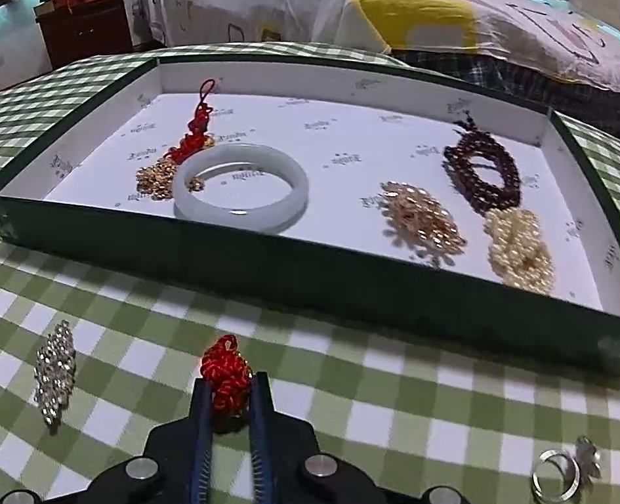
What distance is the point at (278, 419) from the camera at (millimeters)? 96 millimeters
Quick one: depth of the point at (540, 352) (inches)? 5.5 inches
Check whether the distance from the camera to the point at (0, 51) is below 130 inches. yes
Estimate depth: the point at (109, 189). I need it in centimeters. 21.2 centimeters
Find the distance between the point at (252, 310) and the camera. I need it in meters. 0.156 meters
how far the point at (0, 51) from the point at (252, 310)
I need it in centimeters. 259.3 centimeters
